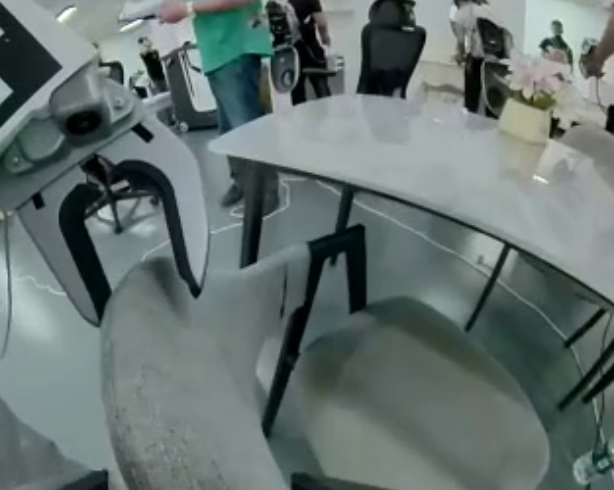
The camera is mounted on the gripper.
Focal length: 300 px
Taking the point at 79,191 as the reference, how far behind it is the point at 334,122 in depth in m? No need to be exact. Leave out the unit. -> 0.51
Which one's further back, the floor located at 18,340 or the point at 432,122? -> floor located at 18,340
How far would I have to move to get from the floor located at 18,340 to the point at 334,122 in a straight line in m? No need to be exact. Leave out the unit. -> 1.80
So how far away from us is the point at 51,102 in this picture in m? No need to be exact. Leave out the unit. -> 0.11
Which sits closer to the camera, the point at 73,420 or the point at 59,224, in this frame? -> point at 59,224
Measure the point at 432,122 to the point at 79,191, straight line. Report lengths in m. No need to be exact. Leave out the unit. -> 0.73
